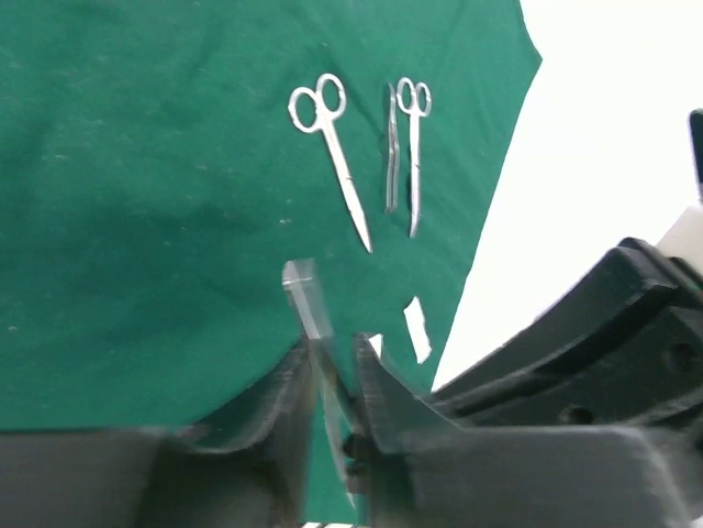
Along the optical axis, the point at <392, 136> is offset behind the point at <501, 410> by 0.211 m.
Along the optical axis, the point at <549, 98> is offset behind the point at <59, 317> by 0.469 m.
Along the optical axis, the point at <645, 204> is offset behind the point at <91, 253> by 0.439 m.
From the viewpoint of this photo, the point at <583, 311> is 0.139 m away.
distance from the point at <91, 253> to the point at <392, 136> is roughly 0.241 m
